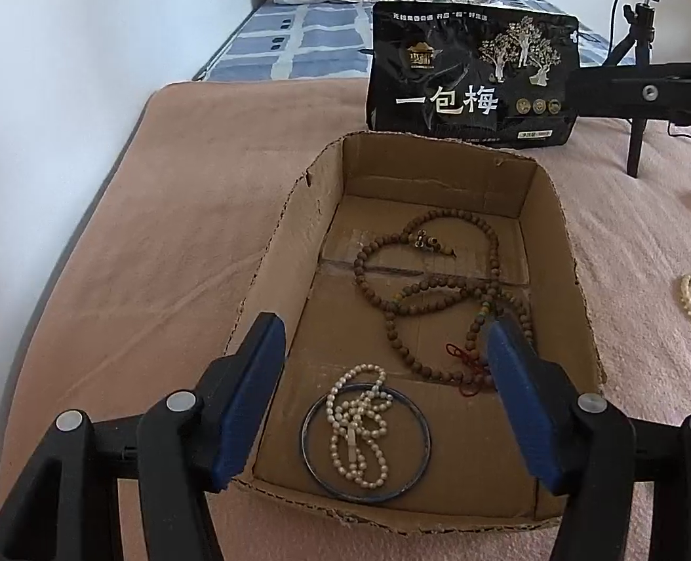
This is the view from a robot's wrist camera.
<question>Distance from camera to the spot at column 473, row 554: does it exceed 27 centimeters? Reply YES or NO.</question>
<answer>NO</answer>
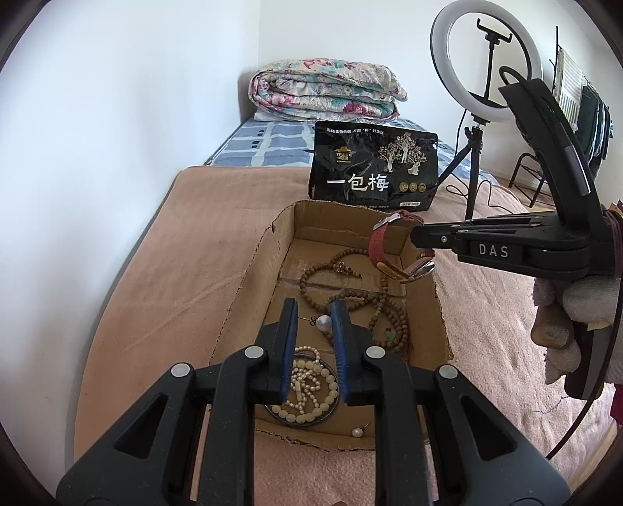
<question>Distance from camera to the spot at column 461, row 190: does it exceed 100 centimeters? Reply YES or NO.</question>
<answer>NO</answer>
